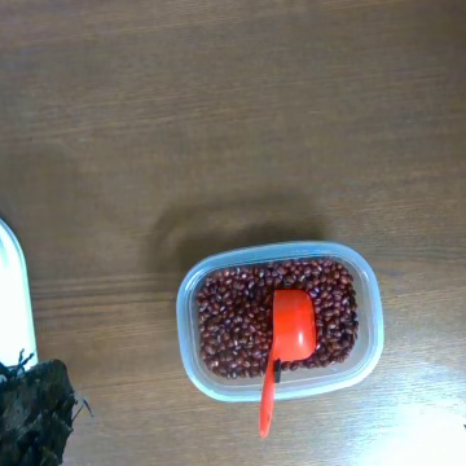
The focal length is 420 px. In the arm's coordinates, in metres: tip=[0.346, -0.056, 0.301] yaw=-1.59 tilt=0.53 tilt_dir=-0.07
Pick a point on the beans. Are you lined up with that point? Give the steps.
Beans: pixel (236, 317)
Where the gripper would land: (269, 305)
Error right in the image ≈ -0.028 m
Error up in the image ≈ -0.011 m
Image right, in the arm's axes = (cos(yaw), sin(yaw)) = (cos(-1.59), sin(-1.59)) = (-0.019, -1.000)
Image up, in the arm's axes = (-sin(yaw), cos(yaw)) = (1.000, -0.019)
Move = error right · image right + error up · image up = -0.028 · (-0.019, -1.000) + (-0.011) · (1.000, -0.019) = (-0.010, 0.028) m
Target = tip + move = (0.346, -0.056) + (-0.010, 0.028) = (0.336, -0.028) m
Distance to move = √((-0.010)² + 0.028²) = 0.030 m
Lined up (within 0.02 m)? 0.030 ≥ 0.02, so no
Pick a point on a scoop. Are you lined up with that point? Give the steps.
Scoop: pixel (291, 322)
Where the gripper would land: (269, 305)
Error right in the image ≈ 0.017 m
Error up in the image ≈ -0.012 m
Image right, in the arm's axes = (cos(yaw), sin(yaw)) = (cos(-1.59), sin(-1.59)) = (-0.019, -1.000)
Image up, in the arm's axes = (-sin(yaw), cos(yaw)) = (1.000, -0.019)
Move = error right · image right + error up · image up = 0.017 · (-0.019, -1.000) + (-0.012) · (1.000, -0.019) = (-0.012, -0.017) m
Target = tip + move = (0.346, -0.056) + (-0.012, -0.017) = (0.334, -0.073) m
Distance to move = √((-0.012)² + (-0.017)²) = 0.021 m
Lined up (within 0.02 m)? 0.021 ≥ 0.02, so no
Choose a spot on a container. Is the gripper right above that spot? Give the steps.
Container: pixel (376, 322)
Where the gripper would land: (269, 305)
Error right in the image ≈ 0.084 m
Error up in the image ≈ -0.012 m
Image right, in the arm's axes = (cos(yaw), sin(yaw)) = (cos(-1.59), sin(-1.59)) = (-0.019, -1.000)
Image up, in the arm's axes = (-sin(yaw), cos(yaw)) = (1.000, -0.019)
Move = error right · image right + error up · image up = 0.084 · (-0.019, -1.000) + (-0.012) · (1.000, -0.019) = (-0.014, -0.084) m
Target = tip + move = (0.346, -0.056) + (-0.014, -0.084) = (0.332, -0.140) m
Distance to move = √((-0.014)² + (-0.084)²) = 0.085 m
Lined up (within 0.02 m)? 0.085 ≥ 0.02, so no
